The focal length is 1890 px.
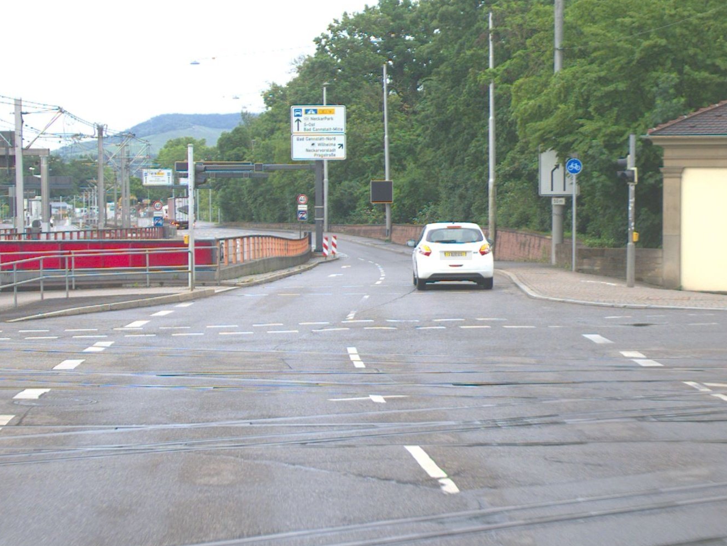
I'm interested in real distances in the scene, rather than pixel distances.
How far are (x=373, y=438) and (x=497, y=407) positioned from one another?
2.58 m

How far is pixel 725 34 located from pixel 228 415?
4099cm

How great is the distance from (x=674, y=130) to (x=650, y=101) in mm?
6000

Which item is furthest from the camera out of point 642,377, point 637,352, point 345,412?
point 637,352

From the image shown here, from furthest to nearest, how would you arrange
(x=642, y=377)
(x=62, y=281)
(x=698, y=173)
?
1. (x=698, y=173)
2. (x=62, y=281)
3. (x=642, y=377)

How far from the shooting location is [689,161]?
163ft

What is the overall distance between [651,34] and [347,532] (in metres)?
46.4

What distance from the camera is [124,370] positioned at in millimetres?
20938

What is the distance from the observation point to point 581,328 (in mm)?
27094

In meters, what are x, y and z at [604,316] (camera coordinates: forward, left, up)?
(29.42, -3.76, -0.67)

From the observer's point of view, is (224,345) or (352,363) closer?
(352,363)

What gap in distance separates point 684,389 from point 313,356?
17.7 feet

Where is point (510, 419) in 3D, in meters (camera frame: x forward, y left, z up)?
(16.28, -1.27, -1.26)

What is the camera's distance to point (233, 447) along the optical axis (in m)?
14.5

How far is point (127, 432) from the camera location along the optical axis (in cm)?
1515

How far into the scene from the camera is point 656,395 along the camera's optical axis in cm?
1855

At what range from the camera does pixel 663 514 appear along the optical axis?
1086cm

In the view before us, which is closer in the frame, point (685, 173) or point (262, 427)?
point (262, 427)

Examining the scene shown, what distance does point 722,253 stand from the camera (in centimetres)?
4950

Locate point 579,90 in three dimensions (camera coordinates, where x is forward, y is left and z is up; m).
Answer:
(56.52, -6.48, 5.44)

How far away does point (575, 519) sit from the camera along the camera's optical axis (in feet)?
34.5

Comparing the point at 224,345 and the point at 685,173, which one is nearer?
the point at 224,345

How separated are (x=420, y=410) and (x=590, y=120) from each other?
40034mm
